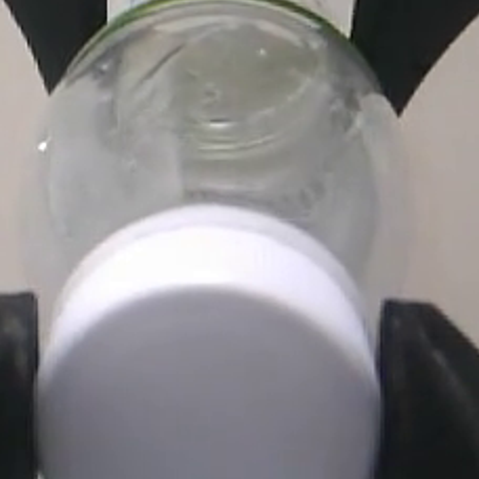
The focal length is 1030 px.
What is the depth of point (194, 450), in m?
0.107
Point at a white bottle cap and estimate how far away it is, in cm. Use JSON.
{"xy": [206, 383], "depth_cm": 10.5}
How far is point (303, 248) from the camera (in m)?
0.115
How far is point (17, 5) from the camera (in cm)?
21.7
